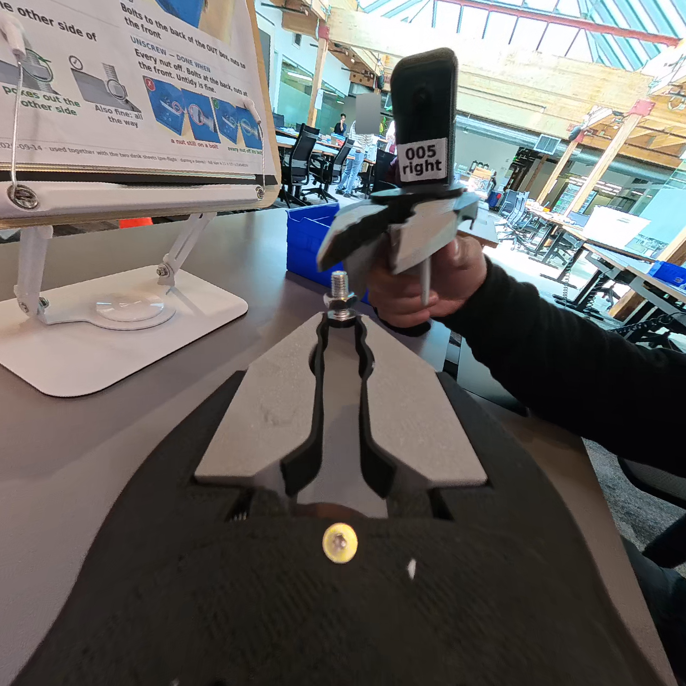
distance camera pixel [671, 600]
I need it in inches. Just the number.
14.4

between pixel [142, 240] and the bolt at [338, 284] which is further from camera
pixel [142, 240]

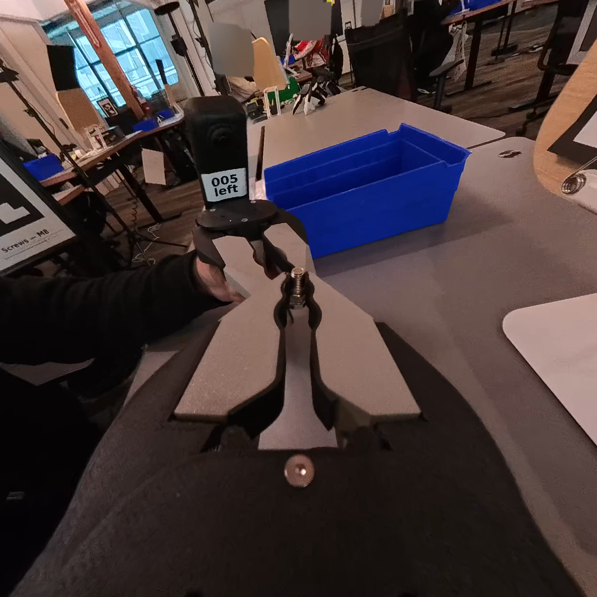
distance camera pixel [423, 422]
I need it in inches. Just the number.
2.5

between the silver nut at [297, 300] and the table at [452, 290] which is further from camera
table

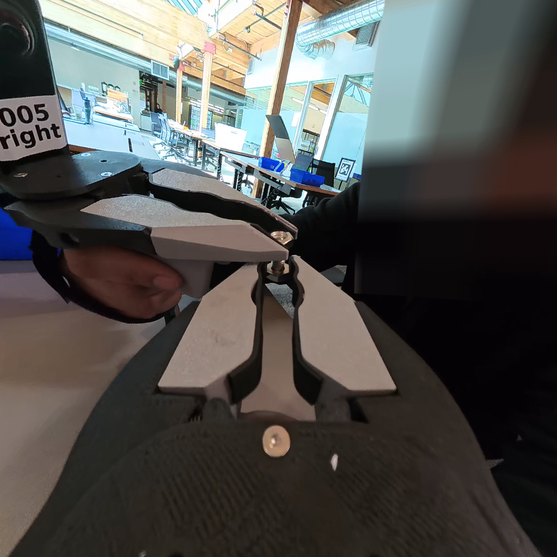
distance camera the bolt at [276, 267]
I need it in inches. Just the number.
5.1

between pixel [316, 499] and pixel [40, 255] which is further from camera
pixel [40, 255]

